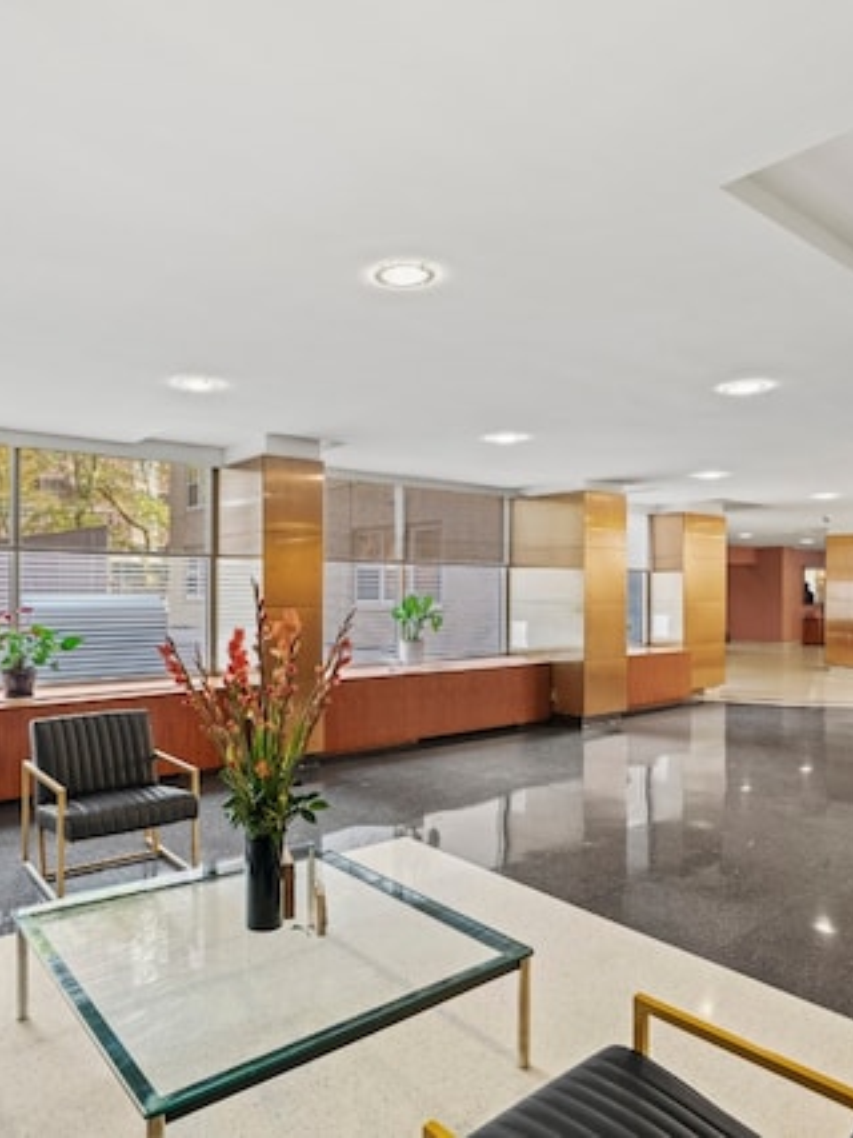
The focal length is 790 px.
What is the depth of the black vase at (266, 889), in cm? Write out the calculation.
Edges: (263, 833), (264, 931)
Real span ≈ 34.8 cm
Apparent span = √((264 - 263)² + (931 - 833)²) = 98 px
Distance = focal length × real span / apparent span = 790 × 34.8 / 98 = 280.5 cm
